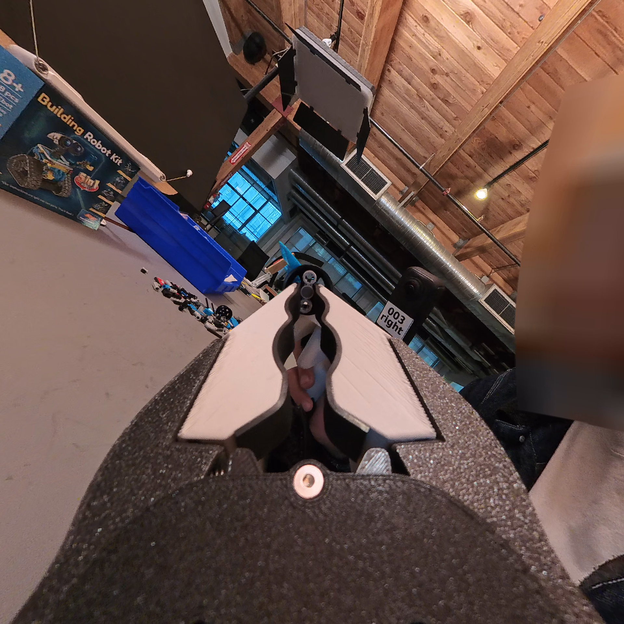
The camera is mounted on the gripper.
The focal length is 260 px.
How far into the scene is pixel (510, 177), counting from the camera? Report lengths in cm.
286.9 centimeters
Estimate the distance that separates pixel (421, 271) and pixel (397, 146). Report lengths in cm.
338.3 centimeters
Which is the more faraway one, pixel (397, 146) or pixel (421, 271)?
Pixel (397, 146)
